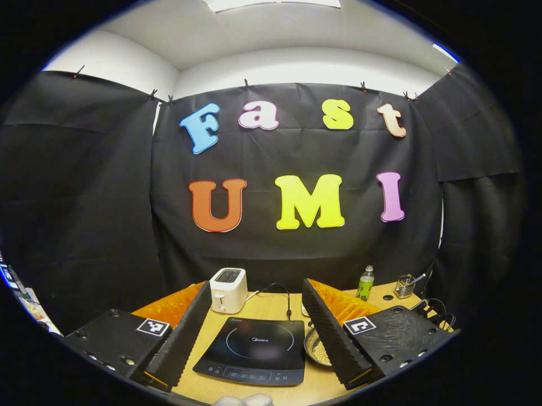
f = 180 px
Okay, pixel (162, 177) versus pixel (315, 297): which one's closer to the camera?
Closer: pixel (315, 297)

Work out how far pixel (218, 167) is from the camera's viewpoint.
881 mm or so.

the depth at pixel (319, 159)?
About 850 mm from the camera.

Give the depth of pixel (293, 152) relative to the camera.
858 mm from the camera.

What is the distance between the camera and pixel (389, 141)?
It's roughly 812 mm from the lens.

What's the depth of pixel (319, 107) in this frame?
About 852 mm.

